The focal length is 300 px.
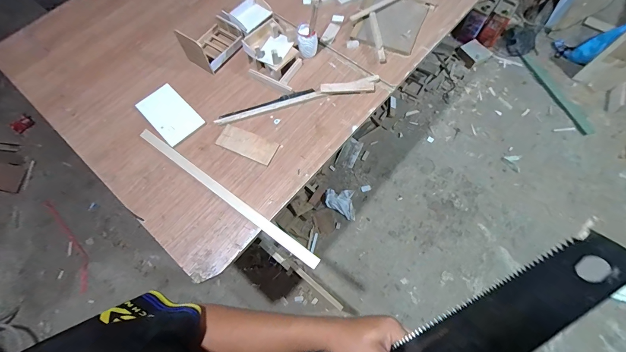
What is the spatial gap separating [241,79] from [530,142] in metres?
1.579

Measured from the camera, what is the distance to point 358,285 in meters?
1.411

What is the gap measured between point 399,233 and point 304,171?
83.2cm

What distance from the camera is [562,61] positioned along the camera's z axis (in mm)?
1905

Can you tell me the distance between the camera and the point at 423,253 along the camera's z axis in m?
1.434

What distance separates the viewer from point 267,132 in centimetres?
88.7

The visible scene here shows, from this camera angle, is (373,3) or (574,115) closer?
(373,3)

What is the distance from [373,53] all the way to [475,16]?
1.258 metres

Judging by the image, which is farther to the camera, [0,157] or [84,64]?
[0,157]

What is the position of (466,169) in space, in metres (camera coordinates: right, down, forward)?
(0.829, -0.036, 1.610)

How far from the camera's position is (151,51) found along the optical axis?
0.995 metres

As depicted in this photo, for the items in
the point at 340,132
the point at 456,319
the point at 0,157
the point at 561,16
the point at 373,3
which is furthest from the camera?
the point at 561,16

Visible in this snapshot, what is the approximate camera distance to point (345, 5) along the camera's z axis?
3.572 ft

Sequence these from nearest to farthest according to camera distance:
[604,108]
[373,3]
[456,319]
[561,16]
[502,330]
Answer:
1. [502,330]
2. [456,319]
3. [373,3]
4. [604,108]
5. [561,16]

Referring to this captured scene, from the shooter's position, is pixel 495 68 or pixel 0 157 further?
pixel 495 68

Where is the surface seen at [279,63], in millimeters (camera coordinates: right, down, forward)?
(-103, -347, 920)

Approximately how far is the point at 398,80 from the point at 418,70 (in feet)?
3.239

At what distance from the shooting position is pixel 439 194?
1.549 metres

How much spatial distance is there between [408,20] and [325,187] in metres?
0.838

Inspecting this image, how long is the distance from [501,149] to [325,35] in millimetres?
1224

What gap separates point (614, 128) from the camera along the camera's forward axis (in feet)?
5.448

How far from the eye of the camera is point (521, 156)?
1.597 meters

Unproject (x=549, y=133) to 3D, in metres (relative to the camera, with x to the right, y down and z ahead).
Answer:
(1.316, -0.234, 1.659)
